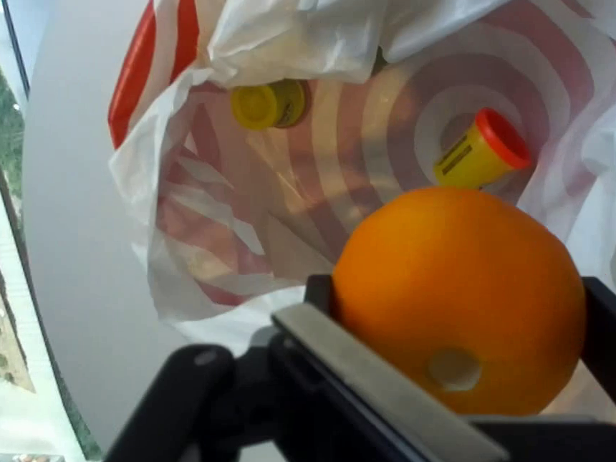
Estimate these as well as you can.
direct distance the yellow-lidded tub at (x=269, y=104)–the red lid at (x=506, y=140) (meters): 0.175
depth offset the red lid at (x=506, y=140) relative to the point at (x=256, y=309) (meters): 0.052
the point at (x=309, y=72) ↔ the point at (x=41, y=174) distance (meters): 0.360
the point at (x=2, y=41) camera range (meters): 1.525
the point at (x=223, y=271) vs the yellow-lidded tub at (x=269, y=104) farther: yellow-lidded tub at (x=269, y=104)
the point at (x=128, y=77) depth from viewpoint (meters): 0.343
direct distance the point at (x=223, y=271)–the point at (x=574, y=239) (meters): 0.205
